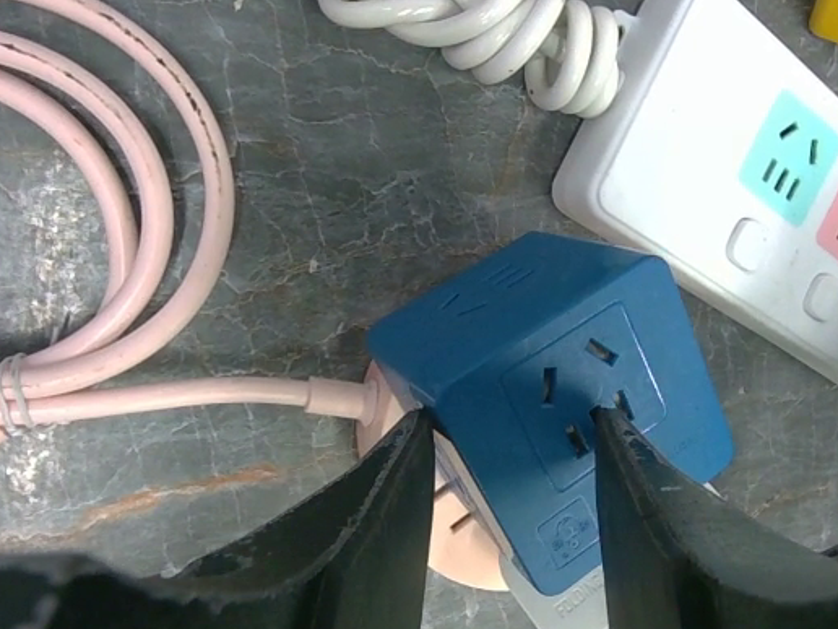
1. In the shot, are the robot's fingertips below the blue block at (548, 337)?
Yes.
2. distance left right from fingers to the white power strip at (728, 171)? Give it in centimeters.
6.7 right
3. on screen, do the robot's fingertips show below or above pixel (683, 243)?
Below.
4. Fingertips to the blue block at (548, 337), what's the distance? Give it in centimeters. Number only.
2.2
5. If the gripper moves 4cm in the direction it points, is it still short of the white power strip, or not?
Yes.
